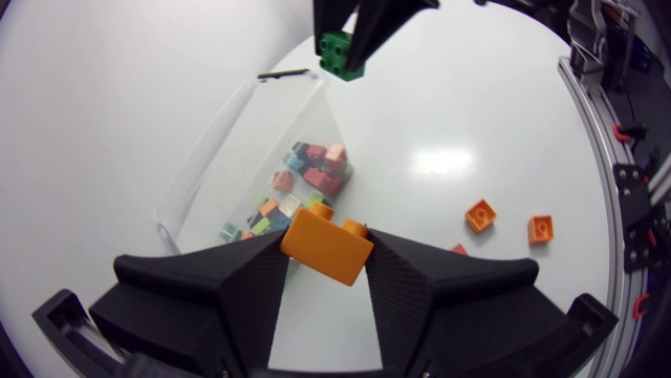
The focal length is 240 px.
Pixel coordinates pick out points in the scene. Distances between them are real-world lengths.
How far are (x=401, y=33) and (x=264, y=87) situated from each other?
472 millimetres

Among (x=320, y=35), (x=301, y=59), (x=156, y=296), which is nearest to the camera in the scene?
(x=156, y=296)

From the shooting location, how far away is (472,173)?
29.8cm

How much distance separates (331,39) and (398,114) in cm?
29.6

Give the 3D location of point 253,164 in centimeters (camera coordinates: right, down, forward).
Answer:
(-12.9, -1.2, 41.1)

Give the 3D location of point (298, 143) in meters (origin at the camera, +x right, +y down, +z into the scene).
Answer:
(-0.031, -0.031, 0.262)

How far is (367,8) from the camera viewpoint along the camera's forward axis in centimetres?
12.1

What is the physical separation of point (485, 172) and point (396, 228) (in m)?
0.156

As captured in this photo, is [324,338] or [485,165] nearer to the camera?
[324,338]

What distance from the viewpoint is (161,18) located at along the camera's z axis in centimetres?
43.4

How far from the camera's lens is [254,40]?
0.748 meters

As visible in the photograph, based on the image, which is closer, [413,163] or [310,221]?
[310,221]

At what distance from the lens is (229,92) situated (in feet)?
2.246

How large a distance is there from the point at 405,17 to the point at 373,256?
0.134 m

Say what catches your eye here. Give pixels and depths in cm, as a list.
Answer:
- green brick (341, 53): 15.6 cm
- orange brick (327, 244): 8.4 cm
- container (226, 158): 37.1 cm

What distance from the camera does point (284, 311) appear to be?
30.9cm

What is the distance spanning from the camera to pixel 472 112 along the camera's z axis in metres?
0.349

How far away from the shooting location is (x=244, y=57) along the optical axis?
725 millimetres
